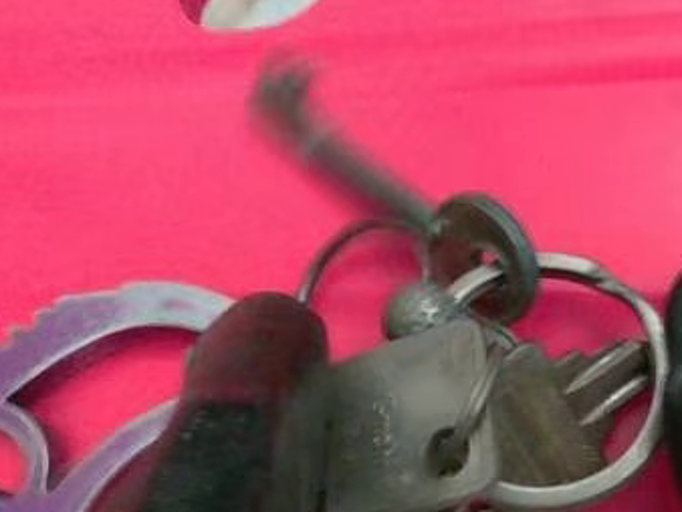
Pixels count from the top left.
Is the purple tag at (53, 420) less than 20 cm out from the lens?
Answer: Yes
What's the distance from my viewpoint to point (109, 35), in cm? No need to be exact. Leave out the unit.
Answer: 17
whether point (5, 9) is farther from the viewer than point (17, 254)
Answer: Yes
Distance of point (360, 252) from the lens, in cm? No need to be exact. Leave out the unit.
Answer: 13
